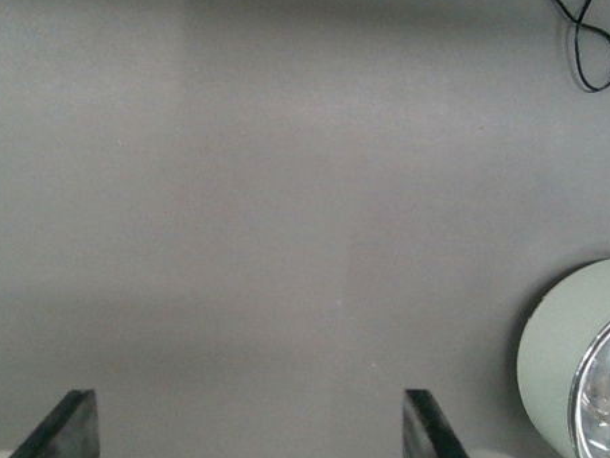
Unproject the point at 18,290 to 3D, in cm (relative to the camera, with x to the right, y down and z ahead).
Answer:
(-33.5, 7.2, 58.7)

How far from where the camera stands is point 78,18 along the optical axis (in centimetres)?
55.3

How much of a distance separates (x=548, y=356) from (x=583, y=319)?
51 mm

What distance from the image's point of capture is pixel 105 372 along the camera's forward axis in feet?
1.976

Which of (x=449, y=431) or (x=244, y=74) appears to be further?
(x=244, y=74)

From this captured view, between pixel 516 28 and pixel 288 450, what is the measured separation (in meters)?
0.543

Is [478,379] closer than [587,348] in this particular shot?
No

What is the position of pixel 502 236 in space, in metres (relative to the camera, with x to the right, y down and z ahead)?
(0.222, 0.008, 0.599)

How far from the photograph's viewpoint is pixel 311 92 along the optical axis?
0.572 m

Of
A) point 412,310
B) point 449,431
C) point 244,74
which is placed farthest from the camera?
point 412,310

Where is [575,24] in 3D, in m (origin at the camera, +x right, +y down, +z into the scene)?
(0.291, -0.220, 0.573)

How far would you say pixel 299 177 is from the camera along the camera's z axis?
22.94 inches

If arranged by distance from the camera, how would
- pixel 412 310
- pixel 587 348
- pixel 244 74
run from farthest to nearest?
pixel 412 310 > pixel 244 74 > pixel 587 348

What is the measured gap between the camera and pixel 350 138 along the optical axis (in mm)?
580

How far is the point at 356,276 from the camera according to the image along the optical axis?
0.599 metres

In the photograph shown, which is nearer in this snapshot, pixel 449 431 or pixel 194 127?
pixel 449 431

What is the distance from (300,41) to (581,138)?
0.326 m

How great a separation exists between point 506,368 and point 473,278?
0.378 ft

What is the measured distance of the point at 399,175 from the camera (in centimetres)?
58.7

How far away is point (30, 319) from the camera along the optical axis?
23.30 inches

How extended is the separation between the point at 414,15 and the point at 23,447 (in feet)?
1.843

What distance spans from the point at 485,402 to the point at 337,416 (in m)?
0.174

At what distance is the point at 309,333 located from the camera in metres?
0.605
